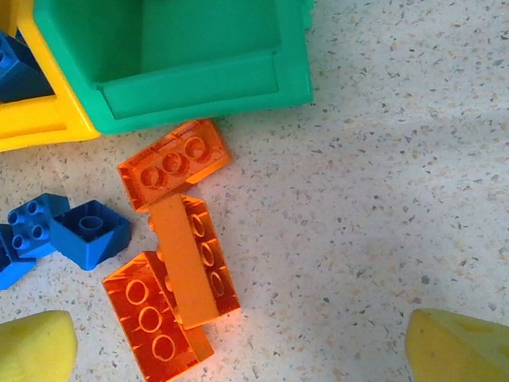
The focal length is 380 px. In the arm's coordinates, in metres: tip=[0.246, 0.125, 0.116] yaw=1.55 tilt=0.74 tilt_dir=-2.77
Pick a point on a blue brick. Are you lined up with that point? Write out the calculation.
Blue brick: at (29, 219)
Spot straight below the gripper: (309, 298)
Error right in the image ≈ -0.168 m
Error up in the image ≈ 0.047 m
Image right, in the arm's axes = (cos(yaw), sin(yaw)) = (cos(1.55), sin(1.55)) = (0.021, 1.000)
Image up, in the arm's axes = (-sin(yaw), cos(yaw)) = (-1.000, 0.021)
Move = error right * image right + error up * image up = -0.168 * (0.021, 1.000) + 0.047 * (-1.000, 0.021) = (-0.051, -0.167) m
Target = tip + move = (0.246, 0.125) + (-0.051, -0.167) = (0.195, -0.042) m
Distance to move = sqrt((-0.051)^2 + (-0.167)^2) = 0.175 m
Lined up (within 0.02 m)? 0.175 >= 0.02, so no
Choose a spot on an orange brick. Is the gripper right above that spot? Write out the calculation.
Orange brick: at (190, 153)
Spot straight below the gripper: (309, 298)
Error right in the image ≈ -0.063 m
Error up in the image ≈ 0.080 m
Image right, in the arm's axes = (cos(yaw), sin(yaw)) = (cos(1.55), sin(1.55)) = (0.021, 1.000)
Image up, in the arm's axes = (-sin(yaw), cos(yaw)) = (-1.000, 0.021)
Move = error right * image right + error up * image up = -0.063 * (0.021, 1.000) + 0.080 * (-1.000, 0.021) = (-0.081, -0.061) m
Target = tip + move = (0.246, 0.125) + (-0.081, -0.061) = (0.165, 0.064) m
Distance to move = sqrt((-0.081)^2 + (-0.061)^2) = 0.101 m
Lined up (within 0.02 m)? 0.101 >= 0.02, so no
